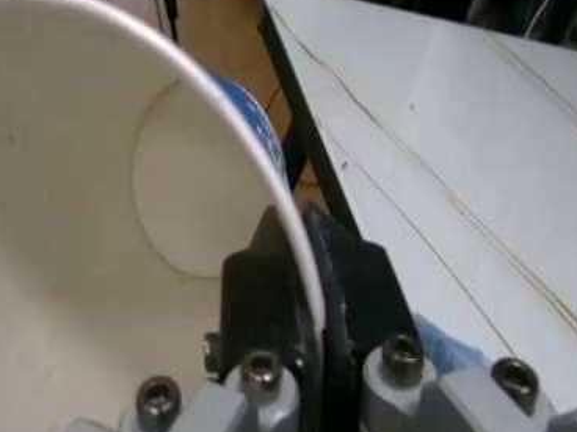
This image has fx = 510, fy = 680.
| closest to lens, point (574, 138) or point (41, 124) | point (41, 124) |
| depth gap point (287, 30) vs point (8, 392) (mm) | 513 |
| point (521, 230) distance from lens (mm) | 501 |
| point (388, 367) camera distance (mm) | 91 |
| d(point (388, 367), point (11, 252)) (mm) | 115 |
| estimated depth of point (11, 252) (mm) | 145 |
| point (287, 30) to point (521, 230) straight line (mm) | 330 |
